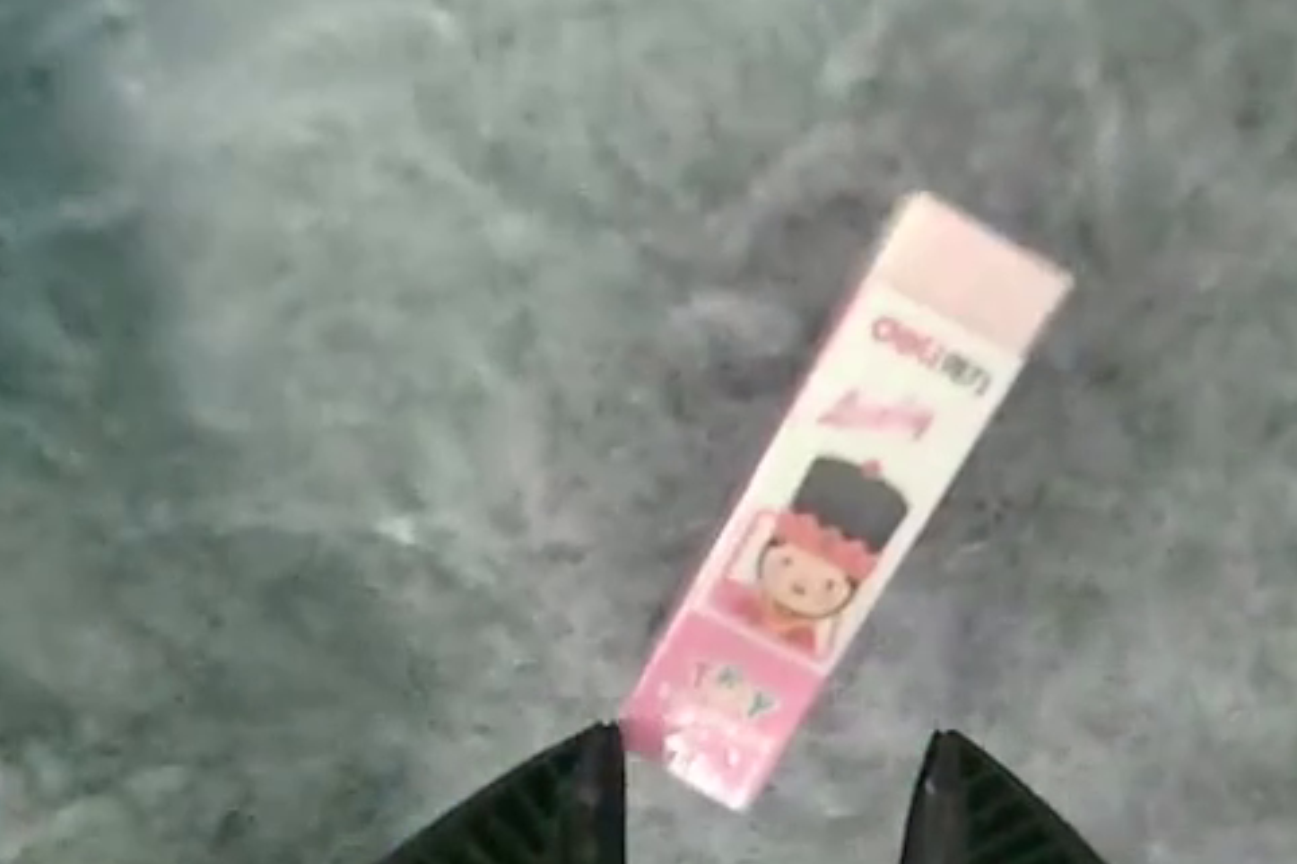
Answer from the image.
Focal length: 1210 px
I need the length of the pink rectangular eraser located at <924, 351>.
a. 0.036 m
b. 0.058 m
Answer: b
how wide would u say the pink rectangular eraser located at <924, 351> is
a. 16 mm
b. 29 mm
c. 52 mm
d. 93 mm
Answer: a
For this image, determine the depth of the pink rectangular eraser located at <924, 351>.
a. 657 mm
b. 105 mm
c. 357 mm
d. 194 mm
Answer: b
